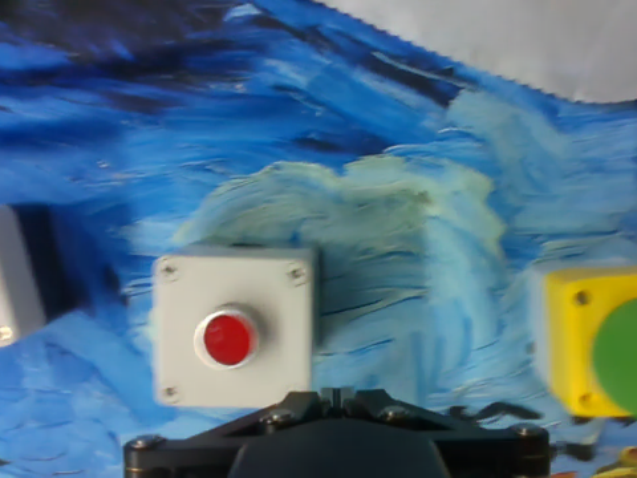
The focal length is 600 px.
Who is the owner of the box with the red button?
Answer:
The photo does not show who owns that box.
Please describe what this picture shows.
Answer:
The picture shows a pale box with a red push button, part of a yellow box with a round green top at the right, and part of another pale object at the left, all on a blue painted surface, with a black gripper at the bottom edge.
Give the depth of the green cap seen at (621, 341) relative to the camera. No need to be exact.
Answer:
About 278 mm
What depth does the camera see the point at (512, 169) at? No need to be exact.
Answer:
About 353 mm
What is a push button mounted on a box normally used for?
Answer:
It is normally pressed to operate, start or stop a machine or an electrical circuit.
How far off is the point at (351, 177) from whoever took this picture? No need to be exact.
Answer:
About 358 mm
Which is nearer to the camera, would you say: the point at (556, 101) or the red cap seen at (234, 329)?
Answer:
The red cap seen at (234, 329)
